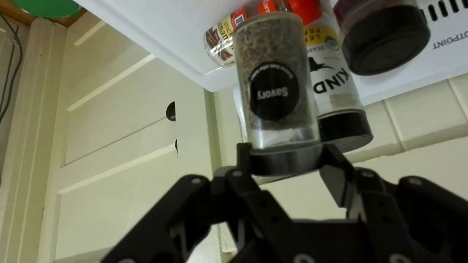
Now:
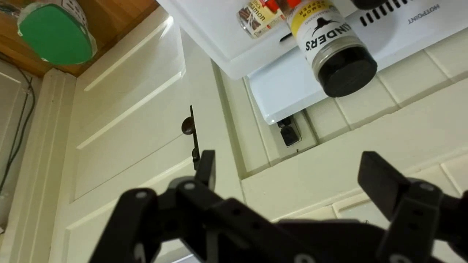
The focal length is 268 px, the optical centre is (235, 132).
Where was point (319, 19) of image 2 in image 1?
[310, 59]
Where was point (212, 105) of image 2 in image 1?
[196, 98]
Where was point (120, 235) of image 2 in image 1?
on the gripper
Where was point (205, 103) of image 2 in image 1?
[189, 95]
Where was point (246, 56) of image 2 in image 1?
[224, 70]
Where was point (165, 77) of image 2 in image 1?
hidden
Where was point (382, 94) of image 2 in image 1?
[385, 125]
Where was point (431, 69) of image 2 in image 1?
[450, 105]
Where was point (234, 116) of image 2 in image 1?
[218, 116]
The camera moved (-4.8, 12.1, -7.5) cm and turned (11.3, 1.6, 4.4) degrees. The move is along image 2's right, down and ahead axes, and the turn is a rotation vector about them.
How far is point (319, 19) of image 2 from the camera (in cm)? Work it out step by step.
In image 1: (310, 59)
Lens distortion: small
Corrected for the turn = (310, 59) rotated by (-11.3, -1.6, -4.4) degrees = (296, 109)
Disparity in y = 109 - 19 = 90 px
Pixels from centre = 109 - 132 = -23 px
Depth = (focal length · move down - pixels from centre · move ahead) / disparity = (268 · 12.1 - (-23) · (-7.5)) / 90 = (3242.8 - 172.5) / 90 = 3070.3 / 90 = 34.1 cm
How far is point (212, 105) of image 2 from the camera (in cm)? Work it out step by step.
In image 1: (196, 98)
Lens distortion: small
Corrected for the turn = (196, 98) rotated by (-11.3, -1.6, -4.4) degrees = (188, 154)
Disparity in y = 154 - 105 = 49 px
Pixels from centre = 154 - 132 = 22 px
Depth = (focal length · move down - pixels from centre · move ahead) / disparity = (268 · 12.1 - 22 · (-7.5)) / 49 = (3242.8 - (-165)) / 49 = 3407.8 / 49 = 69.5 cm
